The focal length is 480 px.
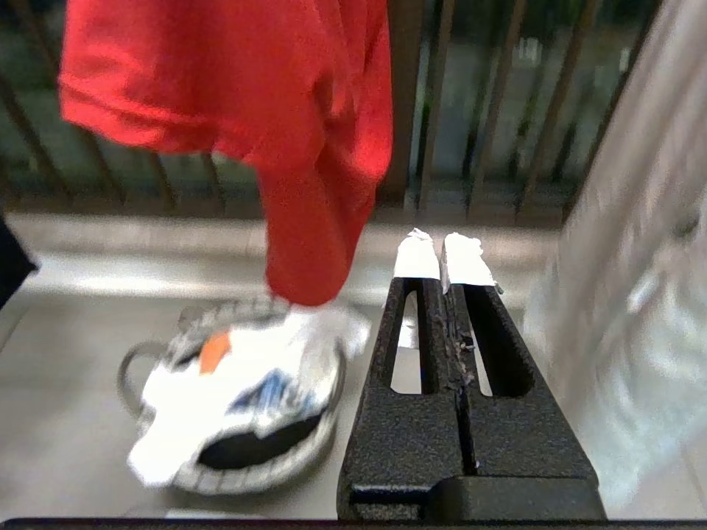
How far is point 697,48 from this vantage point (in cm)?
45.7

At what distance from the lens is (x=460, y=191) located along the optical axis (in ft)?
3.90

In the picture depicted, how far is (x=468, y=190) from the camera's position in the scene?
1179 mm

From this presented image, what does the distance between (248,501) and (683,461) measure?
1.01 meters

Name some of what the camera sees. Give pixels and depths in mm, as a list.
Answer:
- laundry basket (247,478): 843 mm
- white shirt (240,383): 883 mm

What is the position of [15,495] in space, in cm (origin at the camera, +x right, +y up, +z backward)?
(-77.2, -53.0, -115.9)

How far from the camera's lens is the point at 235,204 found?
4.056 ft

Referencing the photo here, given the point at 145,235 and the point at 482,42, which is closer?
the point at 482,42

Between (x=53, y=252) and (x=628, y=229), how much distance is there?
4.469 feet

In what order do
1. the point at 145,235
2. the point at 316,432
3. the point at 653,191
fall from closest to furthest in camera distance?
1. the point at 653,191
2. the point at 316,432
3. the point at 145,235

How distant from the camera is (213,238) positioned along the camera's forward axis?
1.22 m

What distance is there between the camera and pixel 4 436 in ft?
4.13

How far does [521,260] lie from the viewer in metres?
1.17

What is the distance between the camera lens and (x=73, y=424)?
1.27 metres

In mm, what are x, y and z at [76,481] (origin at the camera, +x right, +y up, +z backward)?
(-649, -509, -1173)

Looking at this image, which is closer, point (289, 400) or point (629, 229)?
point (629, 229)

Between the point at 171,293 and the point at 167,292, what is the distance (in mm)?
10

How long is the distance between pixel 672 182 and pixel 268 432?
28.71 inches
